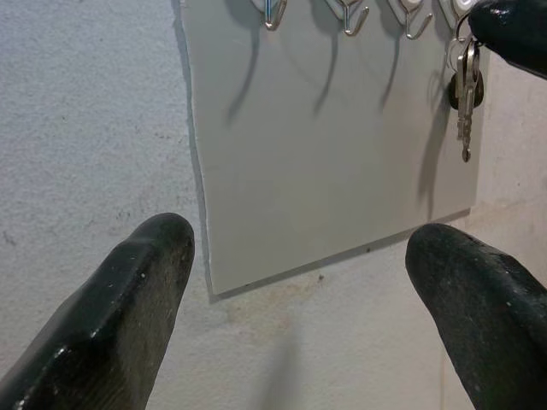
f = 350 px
**Question:** Which one is more distant from the lens: the keys at (464, 90) or pixel (30, 275)?
**Answer:** The keys at (464, 90)

**Question:** If I'm looking through this camera, how far away is pixel (350, 62) in inches?
**Answer:** 9.7 in

**Question:** Who is nearer to the camera, pixel (415, 125) or pixel (64, 184)?
**Answer:** Pixel (64, 184)

**Question:** Distance, pixel (342, 265) to the keys at (464, 90) in inches?
**Answer:** 6.2 in

